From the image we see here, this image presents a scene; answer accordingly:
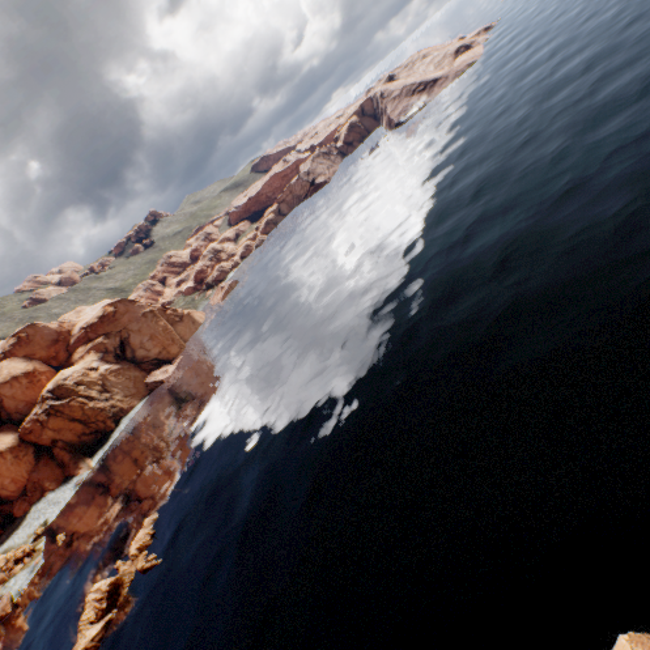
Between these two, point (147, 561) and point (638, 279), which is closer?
point (638, 279)

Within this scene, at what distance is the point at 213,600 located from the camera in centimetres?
3311

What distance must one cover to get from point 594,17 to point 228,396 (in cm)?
9436

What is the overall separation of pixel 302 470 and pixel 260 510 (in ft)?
17.6

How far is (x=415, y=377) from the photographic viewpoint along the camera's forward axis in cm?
3751

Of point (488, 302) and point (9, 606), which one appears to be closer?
point (488, 302)

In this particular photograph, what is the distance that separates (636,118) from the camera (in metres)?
45.3

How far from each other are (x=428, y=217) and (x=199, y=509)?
4956 centimetres

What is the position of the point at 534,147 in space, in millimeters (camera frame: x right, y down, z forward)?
(27525, -23164, 56674)

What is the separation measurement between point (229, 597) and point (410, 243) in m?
47.6

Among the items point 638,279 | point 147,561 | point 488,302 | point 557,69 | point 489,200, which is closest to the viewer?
point 638,279

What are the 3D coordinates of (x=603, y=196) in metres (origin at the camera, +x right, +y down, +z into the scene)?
(25.47, -11.56, 39.08)

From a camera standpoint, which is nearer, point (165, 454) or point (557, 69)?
point (165, 454)

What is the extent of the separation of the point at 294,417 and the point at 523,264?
91.2 feet

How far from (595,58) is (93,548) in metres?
101

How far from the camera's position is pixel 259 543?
3468 cm

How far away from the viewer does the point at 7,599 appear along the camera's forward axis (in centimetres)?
5861

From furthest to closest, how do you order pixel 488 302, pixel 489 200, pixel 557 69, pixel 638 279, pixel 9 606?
pixel 557 69 → pixel 9 606 → pixel 489 200 → pixel 488 302 → pixel 638 279

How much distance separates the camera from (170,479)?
55.2 m

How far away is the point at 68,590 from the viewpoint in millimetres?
51117

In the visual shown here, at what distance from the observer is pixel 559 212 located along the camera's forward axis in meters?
41.9

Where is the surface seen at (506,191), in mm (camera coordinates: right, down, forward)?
(22282, -16144, 52469)

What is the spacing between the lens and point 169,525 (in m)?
46.6
